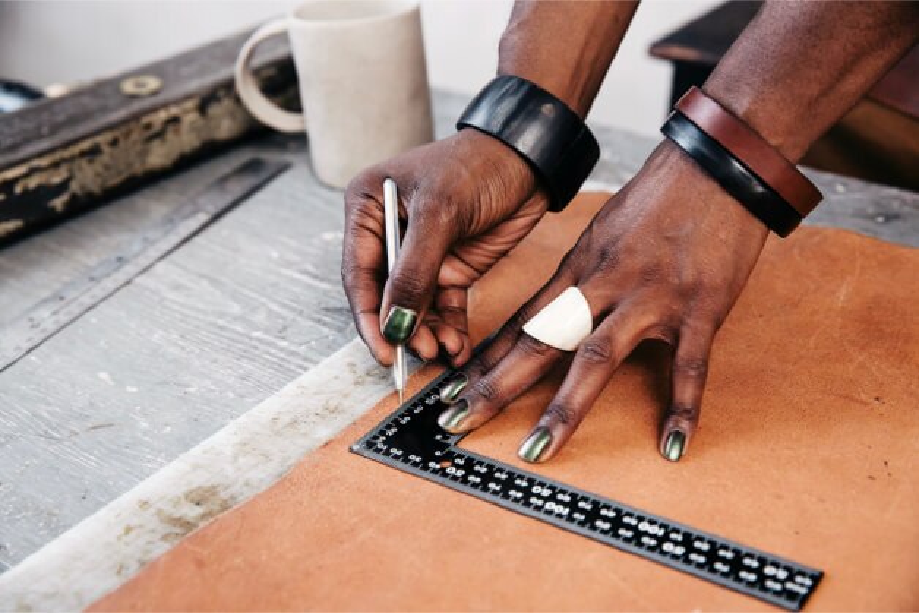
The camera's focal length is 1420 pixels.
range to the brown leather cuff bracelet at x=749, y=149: 0.662 m
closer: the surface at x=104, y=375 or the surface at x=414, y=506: The surface at x=414, y=506
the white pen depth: 0.687 m
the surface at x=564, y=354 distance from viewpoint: 0.656 m
